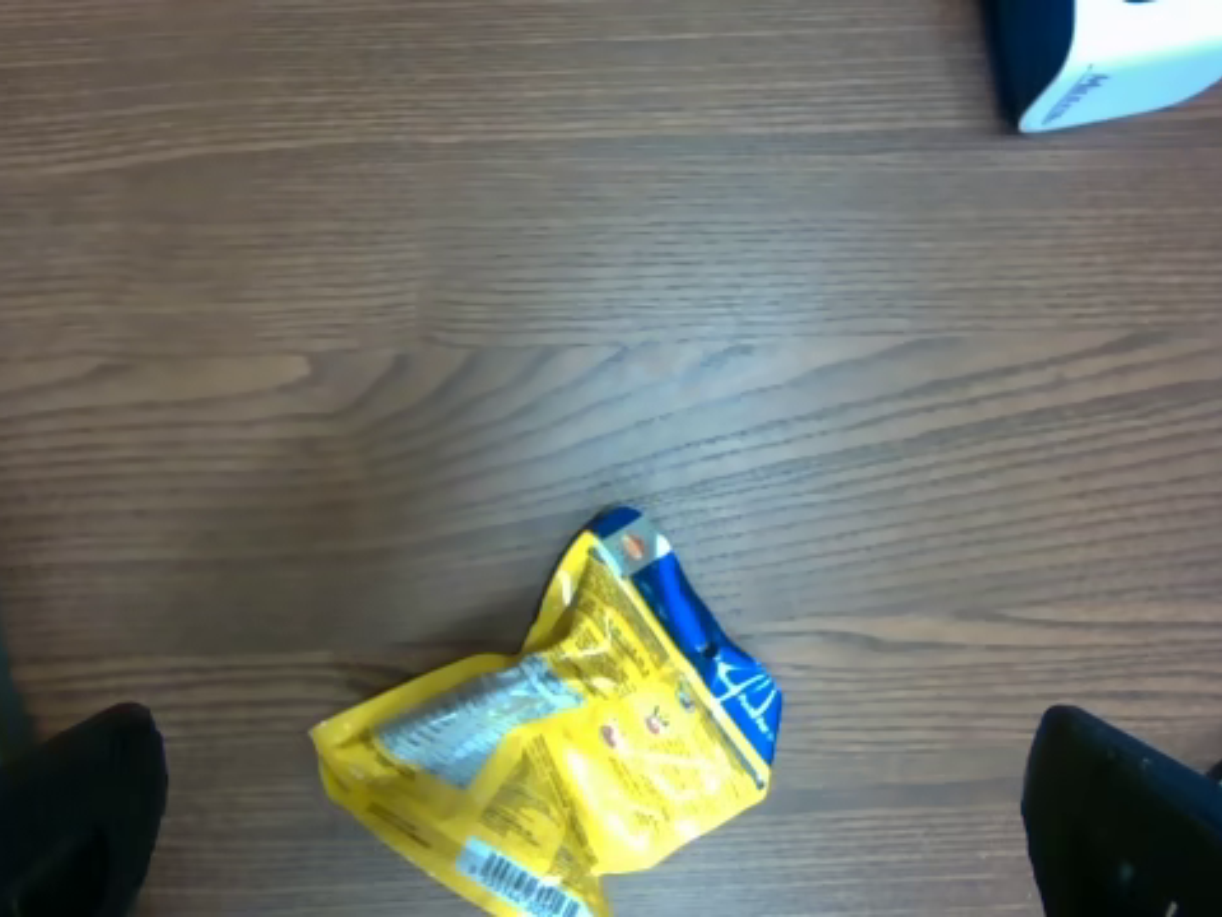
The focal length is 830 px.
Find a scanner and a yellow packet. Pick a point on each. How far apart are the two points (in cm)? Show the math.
Scanner: at (1139, 49), depth ≈ 31.0 cm
Yellow packet: at (566, 739), depth ≈ 33.2 cm
Gap across the image ≈ 34.5 cm
Depth gap = 33.2 - 31.0 = 2.2 cm
Total distance = √(gap across the image² + depth gap²) = √(34.5² + 2.2²) = 34.6 cm
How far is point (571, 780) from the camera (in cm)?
33.4
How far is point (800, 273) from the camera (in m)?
0.358
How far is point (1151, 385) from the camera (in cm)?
36.6
